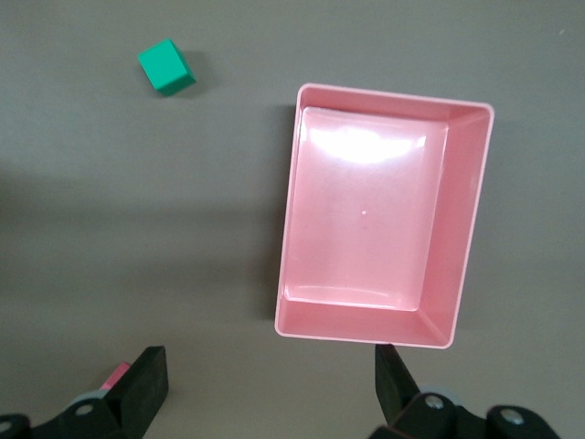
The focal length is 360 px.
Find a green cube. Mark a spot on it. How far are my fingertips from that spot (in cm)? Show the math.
Where the fingertips would meet: pixel (271, 349), depth: about 16.4 cm
Green cube: pixel (167, 66), depth: about 45.7 cm
Ahead = object depth - fingertip depth = 45.7 - 16.4 = 29.3 cm
Right of the fingertips: about -15.4 cm
Down from the fingertips: about -26.1 cm
Total distance = sqrt(ahead^2 + right^2 + down^2) = sqrt(29.3^2 + (-15.4)^2 + (-26.1)^2) = 42.2 cm
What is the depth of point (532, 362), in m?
0.594
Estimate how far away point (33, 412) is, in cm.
59.0
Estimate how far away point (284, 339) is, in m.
0.579
